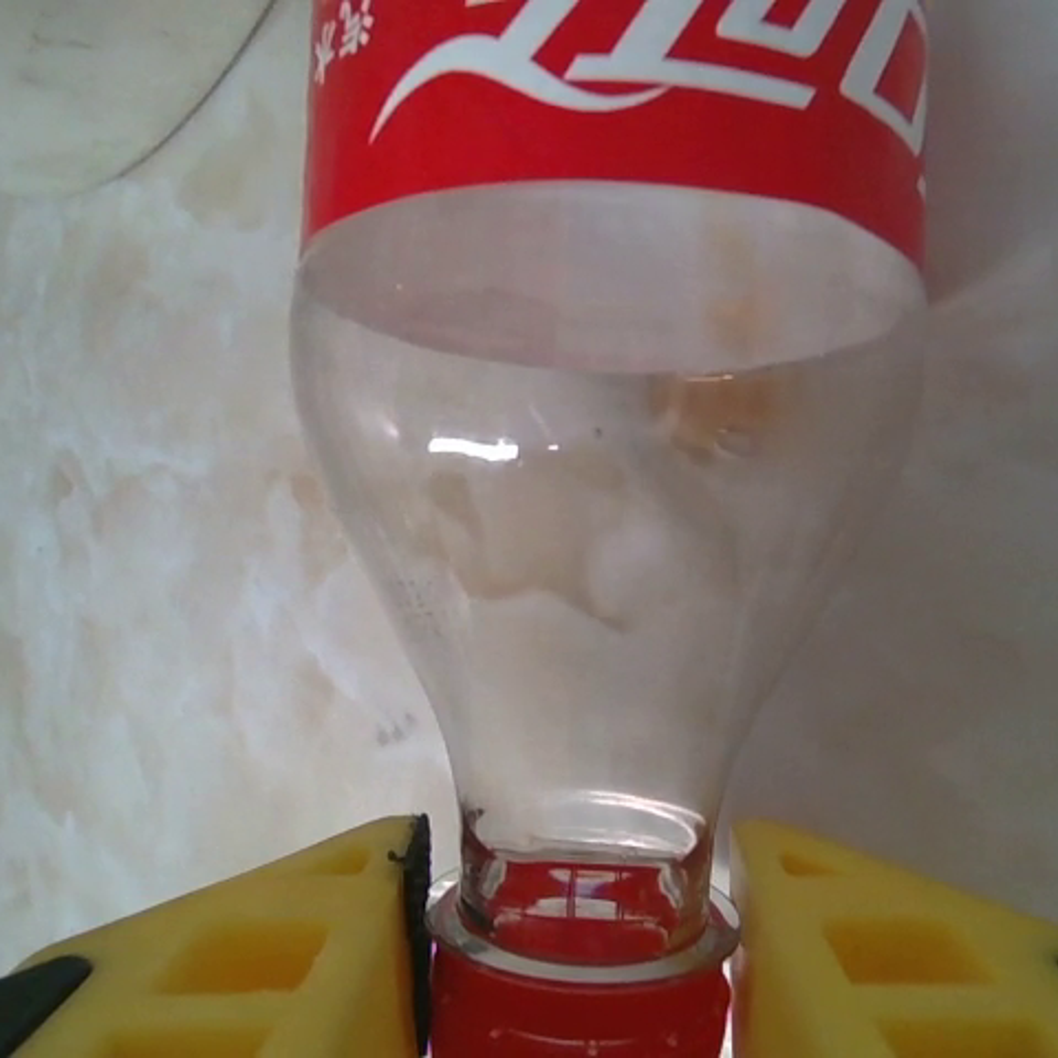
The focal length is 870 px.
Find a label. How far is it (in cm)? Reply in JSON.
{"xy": [790, 100], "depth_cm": 6.7}
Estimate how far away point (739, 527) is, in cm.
7.4
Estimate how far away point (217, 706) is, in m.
0.179
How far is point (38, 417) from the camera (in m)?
0.227
